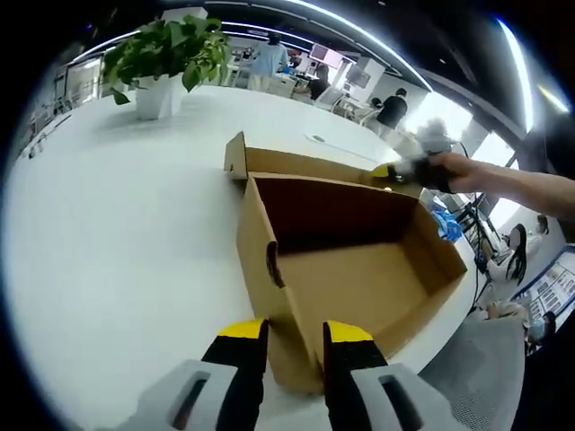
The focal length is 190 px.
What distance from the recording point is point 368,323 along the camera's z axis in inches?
6.99

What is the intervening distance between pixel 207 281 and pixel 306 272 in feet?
0.336

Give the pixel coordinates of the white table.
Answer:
(109, 224)

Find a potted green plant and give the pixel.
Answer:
[163, 54]

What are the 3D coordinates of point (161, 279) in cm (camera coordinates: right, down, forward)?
(-13.0, 4.5, 14.5)

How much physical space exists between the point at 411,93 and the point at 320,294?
575.7 centimetres

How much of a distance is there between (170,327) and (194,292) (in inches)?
1.68

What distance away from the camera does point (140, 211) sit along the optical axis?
0.577 feet

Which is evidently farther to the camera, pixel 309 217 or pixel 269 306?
pixel 309 217

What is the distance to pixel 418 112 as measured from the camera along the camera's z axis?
10.928ft

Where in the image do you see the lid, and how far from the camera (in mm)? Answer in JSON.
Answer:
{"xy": [305, 162], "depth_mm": 309}

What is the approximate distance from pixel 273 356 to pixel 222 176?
25.0 cm

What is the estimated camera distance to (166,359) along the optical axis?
10.4 centimetres

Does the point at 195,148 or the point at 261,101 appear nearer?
the point at 195,148

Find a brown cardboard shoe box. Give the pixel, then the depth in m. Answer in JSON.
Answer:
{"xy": [359, 278], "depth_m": 0.218}

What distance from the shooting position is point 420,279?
258 mm

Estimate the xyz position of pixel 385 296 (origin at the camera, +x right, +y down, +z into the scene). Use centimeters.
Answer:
(11.4, 8.0, 21.2)

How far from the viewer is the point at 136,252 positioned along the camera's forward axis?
0.147 metres

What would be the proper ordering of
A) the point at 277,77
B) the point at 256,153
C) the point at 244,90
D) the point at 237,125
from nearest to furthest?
the point at 256,153 → the point at 237,125 → the point at 244,90 → the point at 277,77

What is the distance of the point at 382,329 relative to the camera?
17.5 centimetres

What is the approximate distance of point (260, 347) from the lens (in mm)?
80
